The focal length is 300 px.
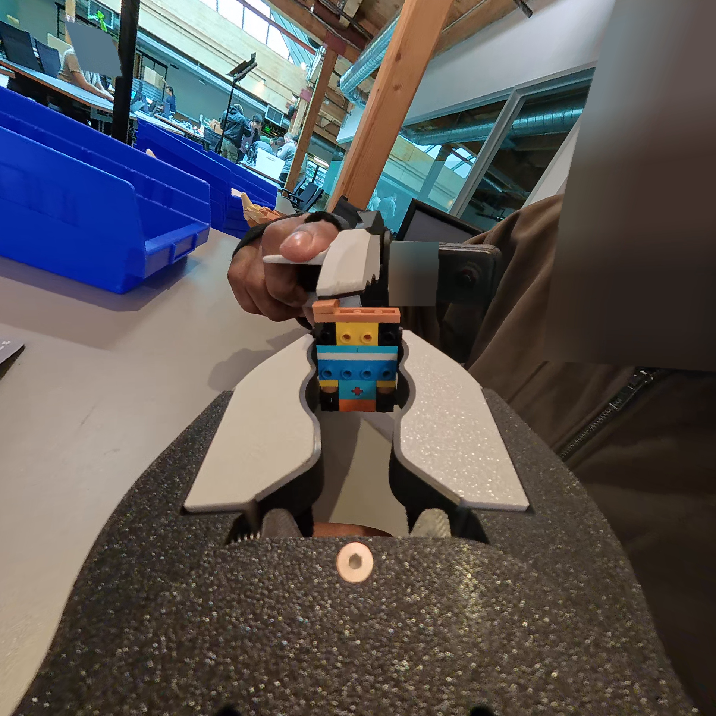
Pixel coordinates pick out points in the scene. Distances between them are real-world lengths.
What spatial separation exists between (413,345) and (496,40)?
14.464 feet

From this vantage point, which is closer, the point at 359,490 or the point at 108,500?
the point at 108,500

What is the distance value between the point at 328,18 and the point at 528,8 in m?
3.314

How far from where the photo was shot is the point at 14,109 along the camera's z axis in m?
0.345

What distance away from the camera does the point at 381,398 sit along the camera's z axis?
0.123m

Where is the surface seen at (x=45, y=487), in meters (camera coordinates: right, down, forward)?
(-0.142, 0.059, 0.137)

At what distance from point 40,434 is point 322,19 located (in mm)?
6526

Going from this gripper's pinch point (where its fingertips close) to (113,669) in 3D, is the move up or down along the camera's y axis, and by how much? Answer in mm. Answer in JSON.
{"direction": "down", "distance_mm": 50}

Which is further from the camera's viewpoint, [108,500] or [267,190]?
[267,190]

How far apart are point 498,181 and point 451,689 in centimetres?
459.7

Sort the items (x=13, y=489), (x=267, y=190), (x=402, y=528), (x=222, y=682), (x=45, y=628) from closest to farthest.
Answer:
(x=222, y=682) → (x=45, y=628) → (x=13, y=489) → (x=402, y=528) → (x=267, y=190)

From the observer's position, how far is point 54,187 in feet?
0.753

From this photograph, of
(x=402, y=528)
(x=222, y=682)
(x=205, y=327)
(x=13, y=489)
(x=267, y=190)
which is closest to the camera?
(x=222, y=682)

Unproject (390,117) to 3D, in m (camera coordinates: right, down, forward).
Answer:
(0.163, -1.217, 1.521)

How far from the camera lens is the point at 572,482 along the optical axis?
66mm

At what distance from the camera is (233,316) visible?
0.349 m

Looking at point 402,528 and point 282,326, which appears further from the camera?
point 282,326

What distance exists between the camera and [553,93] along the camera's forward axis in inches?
98.55

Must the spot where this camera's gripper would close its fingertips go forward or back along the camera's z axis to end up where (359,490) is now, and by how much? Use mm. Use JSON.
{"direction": "forward", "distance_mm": 71}

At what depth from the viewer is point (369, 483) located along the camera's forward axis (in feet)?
0.736

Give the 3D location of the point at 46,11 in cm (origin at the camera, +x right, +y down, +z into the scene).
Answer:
(-428.4, -476.6, 413.0)

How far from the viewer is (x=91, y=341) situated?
0.222m

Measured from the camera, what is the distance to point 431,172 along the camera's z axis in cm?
443.8

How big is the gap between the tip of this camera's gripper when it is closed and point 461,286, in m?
0.128

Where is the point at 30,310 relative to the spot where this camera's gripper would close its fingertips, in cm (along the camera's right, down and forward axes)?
(-24.1, -2.6, 7.8)

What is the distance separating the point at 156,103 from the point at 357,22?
10.892 ft

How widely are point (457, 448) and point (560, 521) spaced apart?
2.4cm
